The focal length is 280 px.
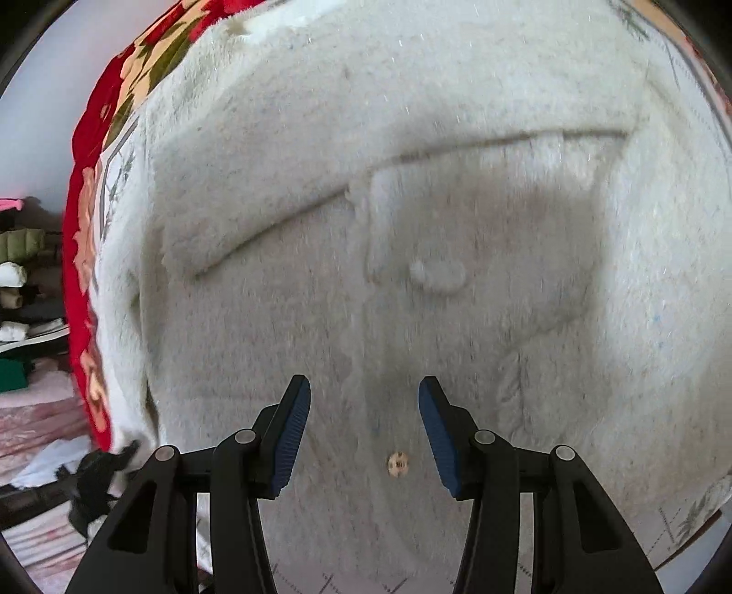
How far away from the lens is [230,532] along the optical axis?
0.132 feet

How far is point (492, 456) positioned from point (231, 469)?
0.066 meters

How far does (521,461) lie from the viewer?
5.7 cm

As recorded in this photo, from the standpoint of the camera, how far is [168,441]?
154mm

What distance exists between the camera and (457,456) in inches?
2.40

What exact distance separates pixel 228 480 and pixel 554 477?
0.265 feet

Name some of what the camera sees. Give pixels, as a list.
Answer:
- patch pocket (481, 220)
- fluffy white knitted cardigan (412, 183)
- small tan button (397, 464)

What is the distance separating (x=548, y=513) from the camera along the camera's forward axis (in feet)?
0.135

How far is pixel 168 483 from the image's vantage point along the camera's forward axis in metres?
0.049

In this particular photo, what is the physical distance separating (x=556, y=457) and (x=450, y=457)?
30mm

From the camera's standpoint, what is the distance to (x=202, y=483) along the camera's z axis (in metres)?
0.057

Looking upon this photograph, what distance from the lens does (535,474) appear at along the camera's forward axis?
0.052 meters

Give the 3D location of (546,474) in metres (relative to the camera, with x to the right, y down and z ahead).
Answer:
(0.047, 0.043, 0.051)

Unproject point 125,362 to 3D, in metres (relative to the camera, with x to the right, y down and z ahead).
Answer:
(-0.196, 0.044, 0.166)
